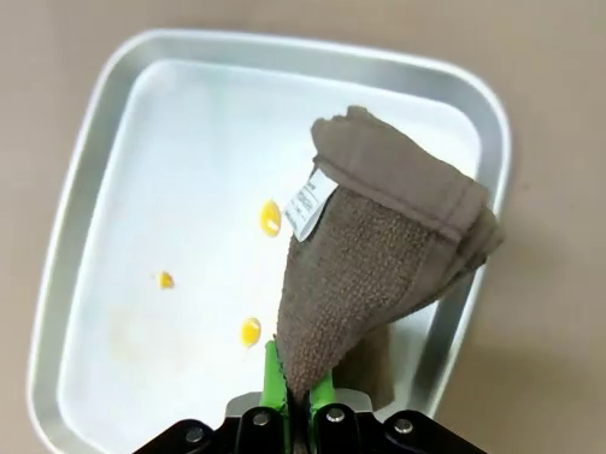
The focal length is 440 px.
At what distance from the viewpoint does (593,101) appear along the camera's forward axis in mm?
231

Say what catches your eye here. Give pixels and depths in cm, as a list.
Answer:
- tan-brown table (570, 180): 23.3 cm
- silver tray (77, 252): 32.2 cm
- brown cloth (377, 252): 11.3 cm

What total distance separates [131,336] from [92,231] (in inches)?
3.55

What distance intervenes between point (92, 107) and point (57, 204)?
0.098m

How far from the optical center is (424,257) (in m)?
0.111

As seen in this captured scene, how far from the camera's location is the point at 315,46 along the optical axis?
0.267 m

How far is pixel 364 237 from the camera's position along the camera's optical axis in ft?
0.374

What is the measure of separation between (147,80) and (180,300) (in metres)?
0.176

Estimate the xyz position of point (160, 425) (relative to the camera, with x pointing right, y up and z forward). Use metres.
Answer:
(-0.106, -0.150, 0.298)

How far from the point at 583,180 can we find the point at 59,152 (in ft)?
1.344

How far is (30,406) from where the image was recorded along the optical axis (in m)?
0.303

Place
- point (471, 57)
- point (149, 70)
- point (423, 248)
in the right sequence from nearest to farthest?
point (423, 248) < point (471, 57) < point (149, 70)

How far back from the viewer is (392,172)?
11.5 cm

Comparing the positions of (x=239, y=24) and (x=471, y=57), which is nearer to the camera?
(x=471, y=57)

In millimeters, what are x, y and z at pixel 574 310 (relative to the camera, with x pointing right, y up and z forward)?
(162, -48, 226)

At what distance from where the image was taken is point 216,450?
90mm

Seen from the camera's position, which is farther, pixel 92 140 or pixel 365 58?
pixel 92 140

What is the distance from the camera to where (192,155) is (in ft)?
1.010
